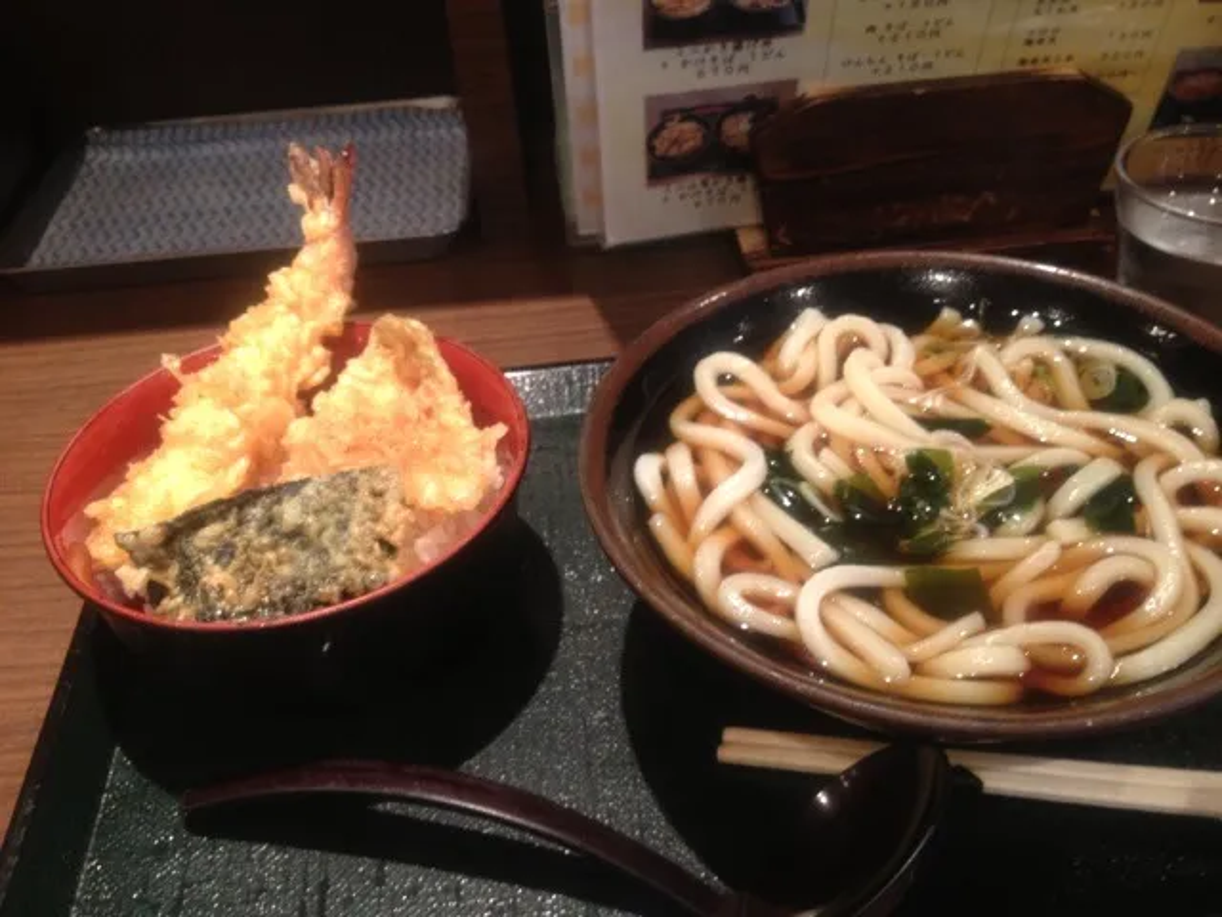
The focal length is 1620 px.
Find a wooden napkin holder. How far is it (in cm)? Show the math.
Pixel: (938, 165)
Edges: (758, 188), (1117, 142)
Apparent size = √((1117 - 758)² + (188 - 142)²) = 362 px
Physical size ≈ 12.0 cm
Distance from the camera = focal length × physical size / apparent size = 1620 × 12.0 / 362 = 53.7 cm
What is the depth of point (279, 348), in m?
0.459
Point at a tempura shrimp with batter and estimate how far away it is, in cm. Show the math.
Pixel: (247, 377)
Edges: (121, 579), (354, 155)
Apparent size = √((354 - 121)² + (579 - 155)²) = 484 px
Physical size ≈ 13.4 cm
Distance from the camera = focal length × physical size / apparent size = 1620 × 13.4 / 484 = 44.9 cm
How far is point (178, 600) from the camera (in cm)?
39.8
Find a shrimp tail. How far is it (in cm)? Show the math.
Pixel: (321, 178)
Edges: (289, 146), (346, 220)
Apparent size = √((346 - 289)² + (220 - 146)²) = 93 px
Physical size ≈ 2.8 cm
Distance from the camera = focal length × physical size / apparent size = 1620 × 2.8 / 93 = 48.8 cm
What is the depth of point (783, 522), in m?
0.425
